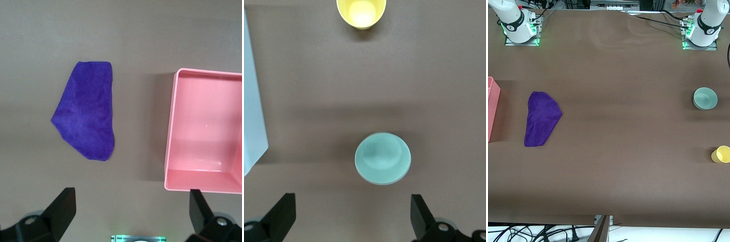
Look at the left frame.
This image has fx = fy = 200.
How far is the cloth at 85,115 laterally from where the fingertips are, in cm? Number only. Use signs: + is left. 16.4
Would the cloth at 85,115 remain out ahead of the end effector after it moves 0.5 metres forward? No.
